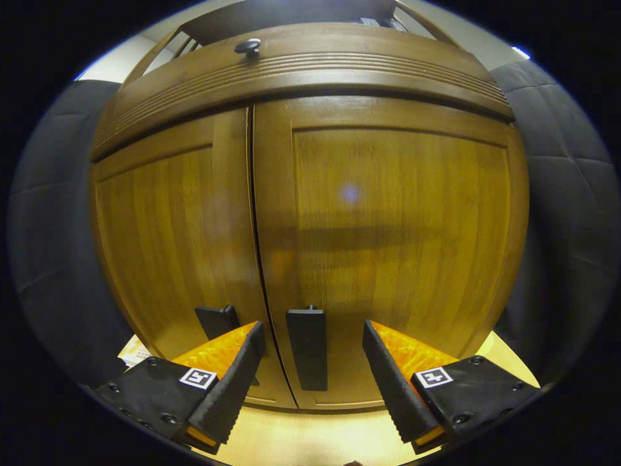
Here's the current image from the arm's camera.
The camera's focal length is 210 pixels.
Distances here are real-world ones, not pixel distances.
**Question:** How far is it from the spot at pixel (352, 200) over to the spot at pixel (266, 96)? A rough figure will do.
**Answer:** about 12cm

**Question:** Tell me how far into the scene the spot at pixel (157, 300) sits, measured from the camera. A rough figure will do.
**Answer:** about 19cm

**Question:** Depth comparison between the spot at pixel (333, 323) and the spot at pixel (266, 96): which is farther?
**Answer:** the spot at pixel (333, 323)

**Question:** For the spot at pixel (200, 372) and the spot at pixel (351, 149), whose distance to the camera is larger?
**Answer:** the spot at pixel (351, 149)

**Question:** Report the depth value at the spot at pixel (352, 200). A rough figure will do.
**Answer:** about 14cm

**Question:** Tell me the distance from the camera to the spot at pixel (268, 140). A rough figure will do.
**Answer:** about 14cm

**Question:** Report the point-to-point distance between the spot at pixel (333, 323) and the spot at pixel (200, 372). A rough figure will do.
**Answer:** about 14cm

